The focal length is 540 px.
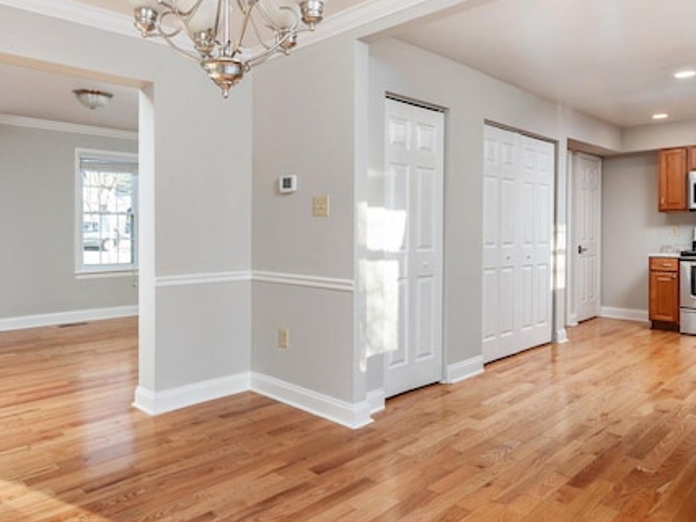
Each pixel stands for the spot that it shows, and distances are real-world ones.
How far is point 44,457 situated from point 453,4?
3131mm

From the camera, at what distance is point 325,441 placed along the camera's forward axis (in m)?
3.05

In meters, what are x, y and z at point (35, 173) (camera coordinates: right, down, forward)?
(-3.76, -1.05, 6.06)

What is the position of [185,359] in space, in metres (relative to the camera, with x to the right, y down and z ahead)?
(-1.10, 0.66, 3.55)

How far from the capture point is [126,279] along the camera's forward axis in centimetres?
705

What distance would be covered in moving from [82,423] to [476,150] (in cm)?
347

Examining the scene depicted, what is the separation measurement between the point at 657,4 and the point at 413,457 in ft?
9.49

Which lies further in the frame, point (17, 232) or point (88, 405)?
point (17, 232)

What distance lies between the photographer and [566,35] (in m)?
3.63

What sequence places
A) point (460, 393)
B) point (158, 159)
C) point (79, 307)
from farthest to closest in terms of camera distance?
point (79, 307) > point (460, 393) > point (158, 159)

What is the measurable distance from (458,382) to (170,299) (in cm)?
227

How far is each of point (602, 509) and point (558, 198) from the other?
12.3 ft

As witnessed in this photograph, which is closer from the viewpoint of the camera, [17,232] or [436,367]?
[436,367]

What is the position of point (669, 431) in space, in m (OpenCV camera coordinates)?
(1.88, 1.00, 3.42)

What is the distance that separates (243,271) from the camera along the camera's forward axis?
387 cm

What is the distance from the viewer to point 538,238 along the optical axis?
17.7 ft

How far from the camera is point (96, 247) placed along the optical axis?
6800 mm

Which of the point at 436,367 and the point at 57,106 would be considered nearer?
the point at 436,367

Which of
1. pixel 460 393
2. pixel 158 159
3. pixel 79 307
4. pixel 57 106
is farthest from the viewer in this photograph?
pixel 79 307

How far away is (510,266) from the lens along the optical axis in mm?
4987

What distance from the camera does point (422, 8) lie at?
282 cm

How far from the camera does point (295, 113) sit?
3.54 meters

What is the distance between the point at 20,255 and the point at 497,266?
17.4 feet
